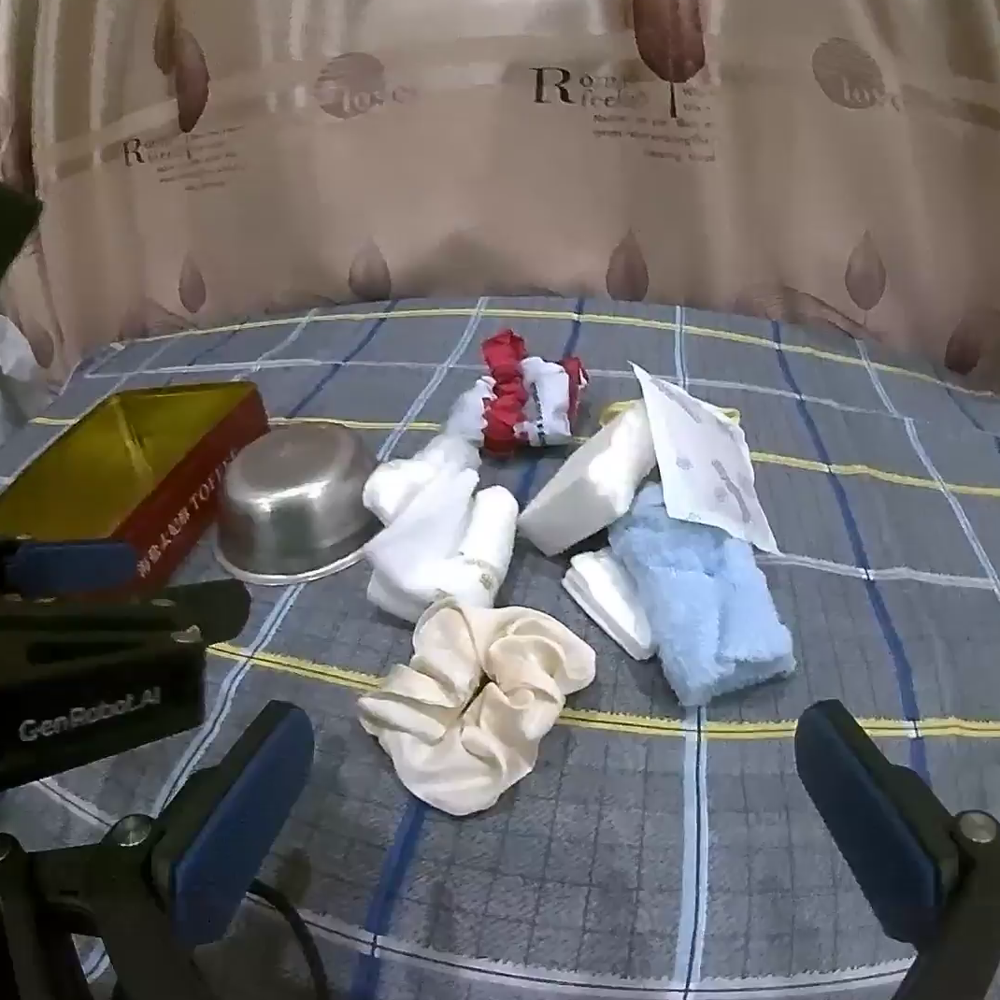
(1) To drag the grey plaid cover at pixel (654, 931) toward the centre of the photo, which way should it be pulled, right or left?
(A) left
(B) right
Solution: (A)
(2) Suppose a sheet of paper hides the photo's right half. Would most of the metal bowl at pixel (291, 521) be hidden?
(A) yes
(B) no
Solution: (B)
